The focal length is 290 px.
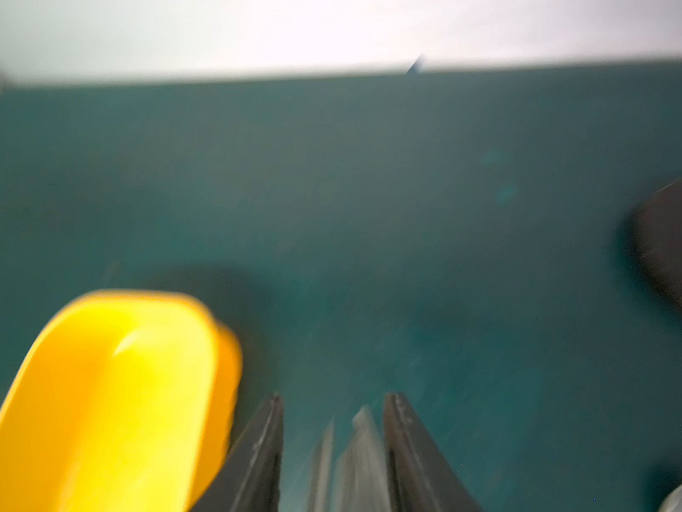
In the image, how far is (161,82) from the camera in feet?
1.405

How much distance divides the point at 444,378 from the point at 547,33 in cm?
38.2

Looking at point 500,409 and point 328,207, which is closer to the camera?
point 500,409

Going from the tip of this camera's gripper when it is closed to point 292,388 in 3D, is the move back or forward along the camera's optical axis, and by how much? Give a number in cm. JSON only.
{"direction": "forward", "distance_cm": 15.3}

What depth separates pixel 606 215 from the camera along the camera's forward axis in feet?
0.947

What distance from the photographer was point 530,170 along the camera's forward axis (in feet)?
1.036

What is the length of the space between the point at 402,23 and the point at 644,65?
28.2 cm

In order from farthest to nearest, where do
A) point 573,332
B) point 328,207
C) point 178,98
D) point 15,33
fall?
1. point 15,33
2. point 178,98
3. point 328,207
4. point 573,332

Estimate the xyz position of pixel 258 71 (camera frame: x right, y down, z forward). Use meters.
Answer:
(-0.125, -0.257, 0.417)

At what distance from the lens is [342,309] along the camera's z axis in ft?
0.898

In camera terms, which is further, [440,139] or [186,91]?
[186,91]

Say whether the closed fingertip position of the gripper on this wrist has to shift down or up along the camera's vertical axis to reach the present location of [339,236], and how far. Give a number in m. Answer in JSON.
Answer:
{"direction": "up", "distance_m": 0.069}

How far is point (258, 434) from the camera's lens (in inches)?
3.05

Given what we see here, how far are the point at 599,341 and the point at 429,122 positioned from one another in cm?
25.9

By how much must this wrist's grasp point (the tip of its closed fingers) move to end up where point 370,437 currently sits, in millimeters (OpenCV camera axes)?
(29, 83, 133)

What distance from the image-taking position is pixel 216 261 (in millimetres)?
302

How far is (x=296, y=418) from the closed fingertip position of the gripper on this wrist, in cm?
16.6

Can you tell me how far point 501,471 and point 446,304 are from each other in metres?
0.119

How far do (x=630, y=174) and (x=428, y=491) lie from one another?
378 millimetres

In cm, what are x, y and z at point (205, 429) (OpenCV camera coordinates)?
(-9.4, 11.2, 19.2)

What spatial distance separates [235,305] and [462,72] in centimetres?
38.4

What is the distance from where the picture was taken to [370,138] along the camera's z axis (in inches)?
13.83

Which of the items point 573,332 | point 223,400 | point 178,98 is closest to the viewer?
point 223,400

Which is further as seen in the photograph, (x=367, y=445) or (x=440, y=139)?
(x=440, y=139)

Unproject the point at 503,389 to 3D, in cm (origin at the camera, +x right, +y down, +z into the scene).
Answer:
(12.8, 9.9, 23.9)

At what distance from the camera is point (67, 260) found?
31.8cm

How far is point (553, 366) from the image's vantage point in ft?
0.796
